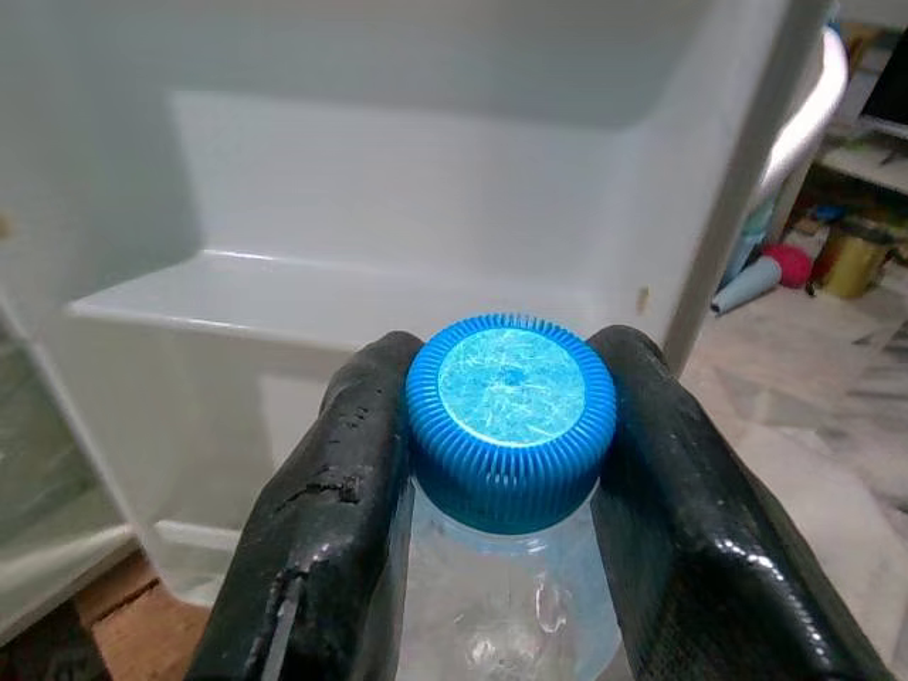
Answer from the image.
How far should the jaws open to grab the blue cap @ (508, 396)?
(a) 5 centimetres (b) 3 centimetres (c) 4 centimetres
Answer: b
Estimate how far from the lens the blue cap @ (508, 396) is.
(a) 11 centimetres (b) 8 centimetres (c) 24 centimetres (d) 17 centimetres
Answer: b
